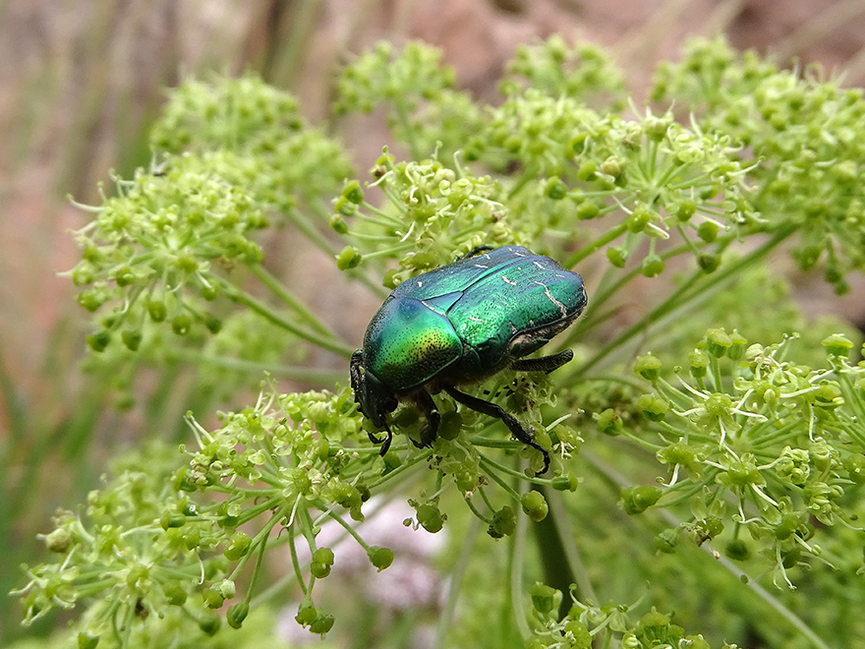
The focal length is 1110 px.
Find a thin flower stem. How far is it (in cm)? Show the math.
Pixel: (287, 324)
Endpoints: (223, 285), (350, 356)
Apparent size = √((350 − 223)² + (356 − 285)²) = 145 px
Actual size ≈ 1.1 cm
Depth = focal length × actual size / apparent size = 1110 × 1.1 / 145 = 8.4 cm
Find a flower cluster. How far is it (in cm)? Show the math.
Pixel: (206, 531)
Endpoints: (27, 608), (369, 448)
Apparent size = √((369 − 27)² + (608 − 448)²) = 378 px
Actual size ≈ 2.4 cm
Depth = focal length × actual size / apparent size = 1110 × 2.4 / 378 = 7.0 cm
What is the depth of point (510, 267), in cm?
7.3
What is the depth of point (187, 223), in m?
0.08
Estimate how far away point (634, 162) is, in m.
0.08
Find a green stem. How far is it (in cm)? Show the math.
Pixel: (684, 295)
Endpoints: (576, 374), (794, 228)
Apparent size = √((794 − 576)² + (374 − 228)²) = 262 px
Actual size ≈ 2.0 cm
Depth = focal length × actual size / apparent size = 1110 × 2.0 / 262 = 8.5 cm
